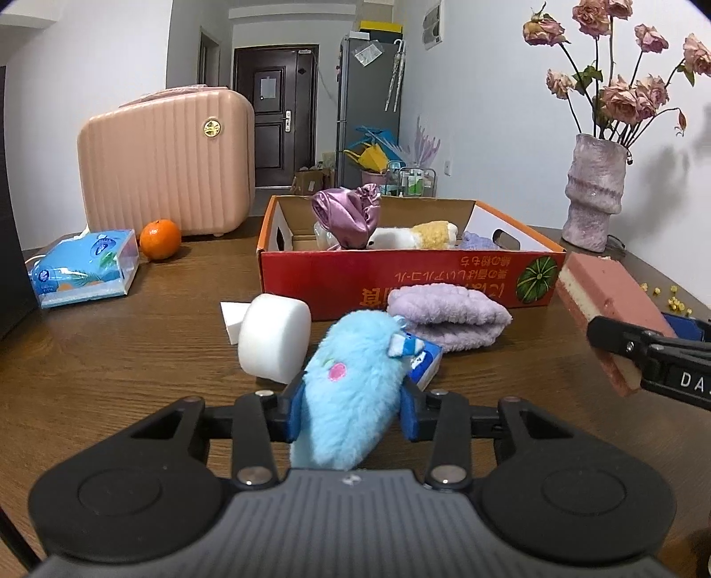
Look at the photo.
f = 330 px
(1) Estimate the real-world distance between the surface at (552, 253) and the surface at (554, 259). Give it in cm.
Solution: About 0.9 cm
(2) The surface at (398, 68) is how far from the surface at (277, 66) (cm)?
Solution: About 221.6 cm
(3) How far is the surface at (552, 253) from where the picture was taken (cm)?
Solution: About 31.6 cm
(4) Depth to the surface at (554, 259), please. Give it in cm.
Solution: About 31.9 cm
(5) In this image, which is closer: the surface at (433, 562) or the surface at (303, 118)?
Solution: The surface at (433, 562)
(6) Of the two, the surface at (439, 284) and the surface at (277, 66), which is closest to the camera?
Solution: The surface at (439, 284)
